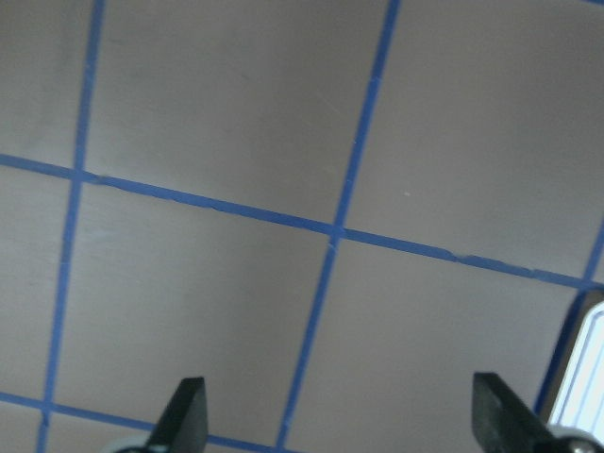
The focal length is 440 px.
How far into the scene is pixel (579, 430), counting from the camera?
0.435 meters
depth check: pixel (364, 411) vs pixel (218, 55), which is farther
Pixel (364, 411)
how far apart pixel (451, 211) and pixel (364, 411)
0.215 meters
